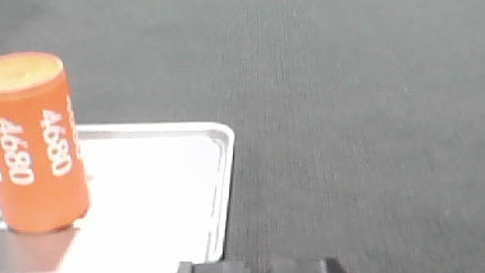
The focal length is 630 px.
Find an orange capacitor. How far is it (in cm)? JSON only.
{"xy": [18, 90], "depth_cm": 30.3}
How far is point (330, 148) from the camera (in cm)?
40.4
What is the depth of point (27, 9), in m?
0.657
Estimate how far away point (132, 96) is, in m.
0.477
